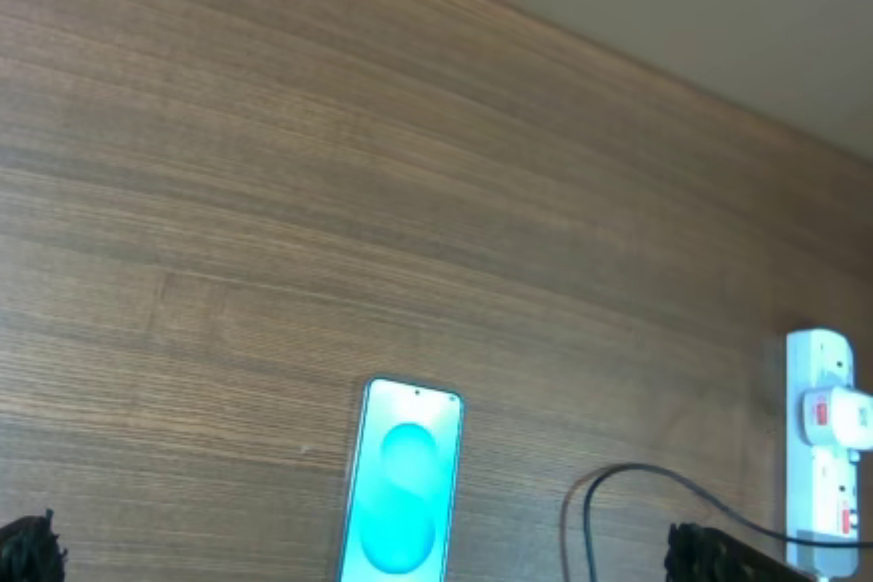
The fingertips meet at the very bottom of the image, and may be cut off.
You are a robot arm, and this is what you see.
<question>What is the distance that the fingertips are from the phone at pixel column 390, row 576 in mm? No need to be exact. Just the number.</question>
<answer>332</answer>
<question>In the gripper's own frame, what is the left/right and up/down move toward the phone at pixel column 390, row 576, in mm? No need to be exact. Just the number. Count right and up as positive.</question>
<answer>9, -246</answer>
